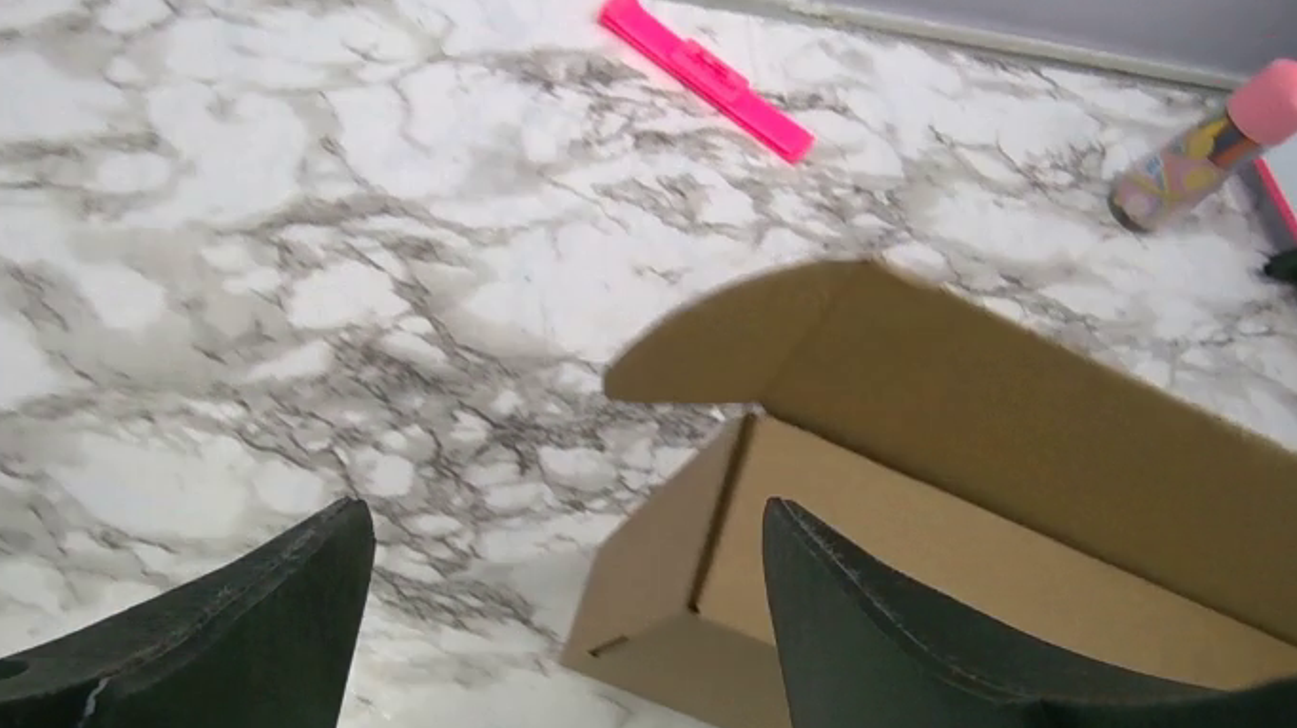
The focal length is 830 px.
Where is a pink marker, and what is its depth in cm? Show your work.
Position in the image: (672, 52)
Opposite edges: (607, 0), (807, 151)
Apparent span = √((807 − 607)² + (151 − 0)²) = 251 px
True span ≈ 16.0 cm
Depth = focal length × true span ÷ apparent span = 830 × 16.0 ÷ 251 = 52.9 cm
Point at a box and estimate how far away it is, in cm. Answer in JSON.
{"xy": [1149, 536], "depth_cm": 22.8}
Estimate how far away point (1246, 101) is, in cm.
48.5
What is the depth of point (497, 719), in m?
0.357
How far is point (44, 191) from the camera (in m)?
0.401
